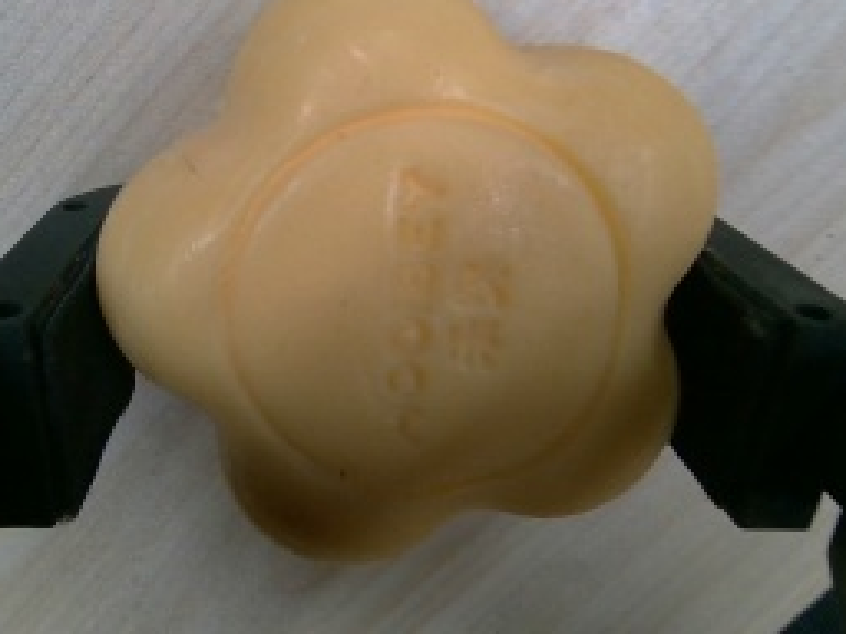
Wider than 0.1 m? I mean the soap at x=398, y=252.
No.
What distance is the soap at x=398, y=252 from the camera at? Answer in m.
About 0.068 m from the camera.
